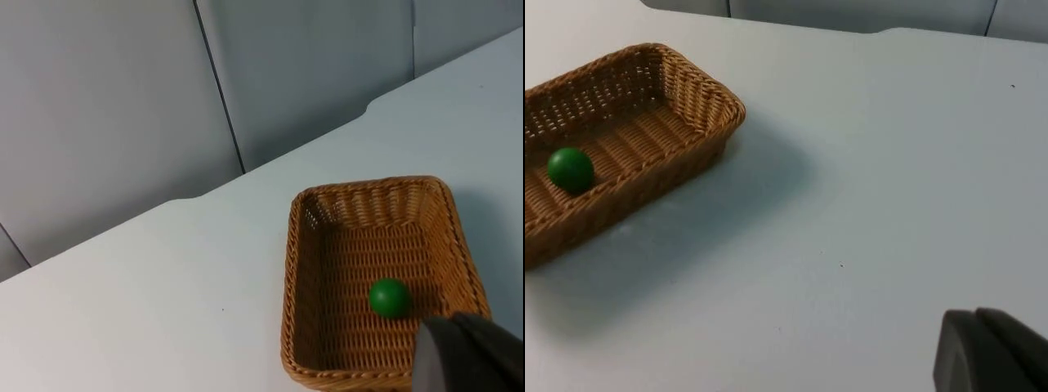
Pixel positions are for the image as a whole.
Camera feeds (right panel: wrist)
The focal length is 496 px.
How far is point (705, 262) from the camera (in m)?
0.456
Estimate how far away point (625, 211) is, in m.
0.484
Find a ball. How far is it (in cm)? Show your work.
Location: (570, 169)
Edges: (557, 187), (585, 154)
Size in pixels = sqrt((585 - 557)^2 + (187 - 154)^2) = 43 px
Real size: about 4.3 cm
Distance = focal length * real size / size in pixels = 496 * 4.3 / 43 = 49.6 cm
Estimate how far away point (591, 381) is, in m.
0.385
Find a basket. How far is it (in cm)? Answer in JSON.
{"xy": [701, 77], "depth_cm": 54.4}
